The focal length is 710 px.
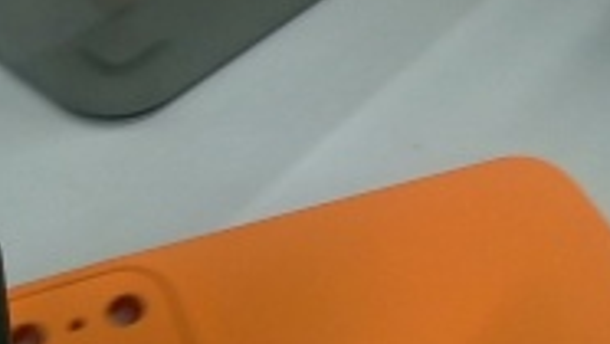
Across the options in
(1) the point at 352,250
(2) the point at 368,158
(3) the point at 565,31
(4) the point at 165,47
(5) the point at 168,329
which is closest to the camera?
(5) the point at 168,329

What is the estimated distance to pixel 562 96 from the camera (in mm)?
227

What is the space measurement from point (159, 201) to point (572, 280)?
104 millimetres

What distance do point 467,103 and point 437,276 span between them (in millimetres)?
76

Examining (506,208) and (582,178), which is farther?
(582,178)

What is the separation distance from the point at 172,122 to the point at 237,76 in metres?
0.027

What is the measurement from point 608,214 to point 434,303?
6.9 cm

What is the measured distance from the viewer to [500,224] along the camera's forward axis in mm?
175

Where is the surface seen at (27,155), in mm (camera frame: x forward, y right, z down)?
(192, -75, -4)

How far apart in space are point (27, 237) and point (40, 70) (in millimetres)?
58

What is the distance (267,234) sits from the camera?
0.166 meters

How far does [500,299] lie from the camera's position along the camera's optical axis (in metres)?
0.161

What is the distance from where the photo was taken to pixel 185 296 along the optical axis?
0.152 m

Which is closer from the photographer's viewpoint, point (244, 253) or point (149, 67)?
point (244, 253)

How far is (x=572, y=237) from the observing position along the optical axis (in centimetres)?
17.4

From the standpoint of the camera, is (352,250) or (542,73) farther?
(542,73)

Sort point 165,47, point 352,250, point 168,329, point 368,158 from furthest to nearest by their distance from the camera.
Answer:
point 165,47 → point 368,158 → point 352,250 → point 168,329

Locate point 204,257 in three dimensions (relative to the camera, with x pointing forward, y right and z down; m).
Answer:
(0.160, -0.023, 0.019)

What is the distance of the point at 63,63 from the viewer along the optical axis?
0.213 metres

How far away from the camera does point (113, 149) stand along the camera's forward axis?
0.196 meters

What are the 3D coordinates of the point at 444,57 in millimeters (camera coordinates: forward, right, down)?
(235, 45, -37)

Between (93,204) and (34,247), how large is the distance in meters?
0.018

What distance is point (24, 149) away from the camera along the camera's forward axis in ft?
0.632
